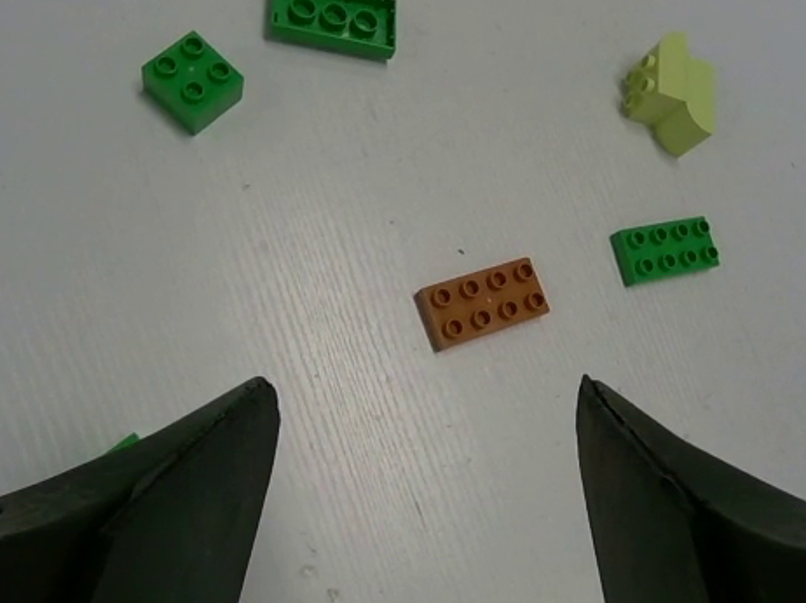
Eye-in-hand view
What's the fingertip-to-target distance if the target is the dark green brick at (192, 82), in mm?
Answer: 226 millimetres
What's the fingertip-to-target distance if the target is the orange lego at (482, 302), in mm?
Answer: 197 millimetres
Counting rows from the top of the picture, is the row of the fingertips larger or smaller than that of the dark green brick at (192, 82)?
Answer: larger
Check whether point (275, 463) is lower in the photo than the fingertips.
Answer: yes
